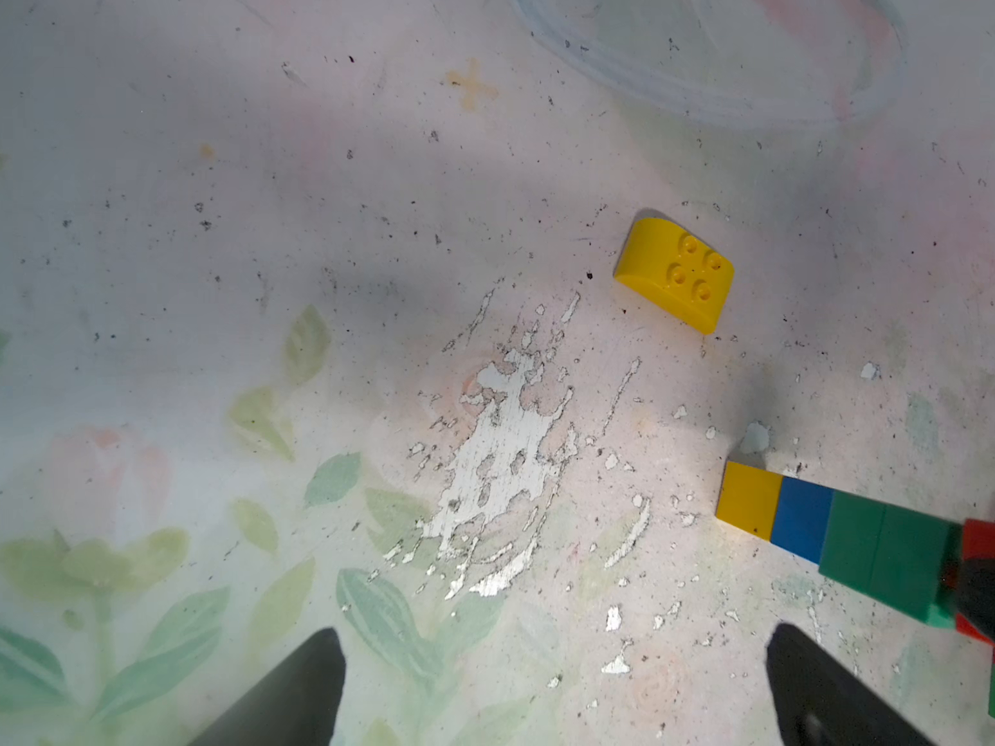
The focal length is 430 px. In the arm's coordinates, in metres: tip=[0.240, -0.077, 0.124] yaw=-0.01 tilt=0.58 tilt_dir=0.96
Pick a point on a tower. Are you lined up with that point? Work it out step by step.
Tower: at (854, 535)
Spot straight below the gripper: (471, 503)
Offset right in the image ≈ 0.126 m
Offset up in the image ≈ -0.002 m
Image right, in the arm's axes = (cos(yaw), sin(yaw)) = (cos(-0.01), sin(-0.01)) = (1.000, -0.010)
Image up, in the arm's axes = (-sin(yaw), cos(yaw)) = (0.010, 1.000)
Move = offset right * image right + offset up * image up = 0.126 * (1.000, -0.010) + (-0.002) * (0.010, 1.000) = (0.126, -0.003) m
New position = tip + move = (0.240, -0.077) + (0.126, -0.003) = (0.366, -0.080) m
Length of the move = sqrt(0.126^2 + (-0.003)^2) = 0.126 m
Lined up (within 0.02 m)? 0.126 >= 0.02, so no
